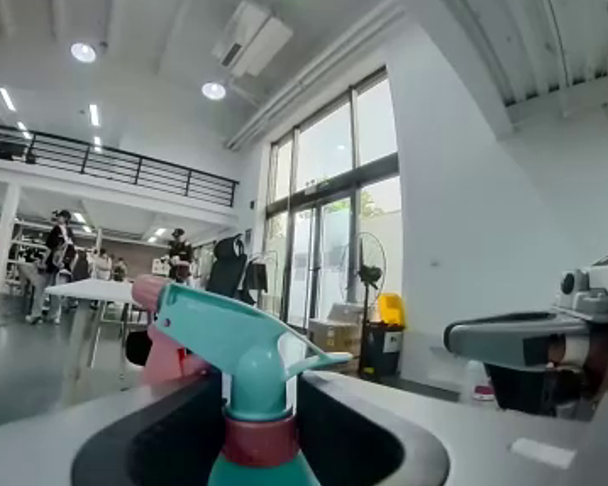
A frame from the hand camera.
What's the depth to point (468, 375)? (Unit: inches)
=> 62.8 in
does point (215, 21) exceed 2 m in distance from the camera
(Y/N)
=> Y
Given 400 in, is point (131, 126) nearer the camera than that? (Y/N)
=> Y
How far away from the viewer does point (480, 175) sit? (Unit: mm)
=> 2367 mm
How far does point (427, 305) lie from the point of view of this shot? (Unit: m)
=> 2.575 m
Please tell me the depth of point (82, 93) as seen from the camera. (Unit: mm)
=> 4440 mm
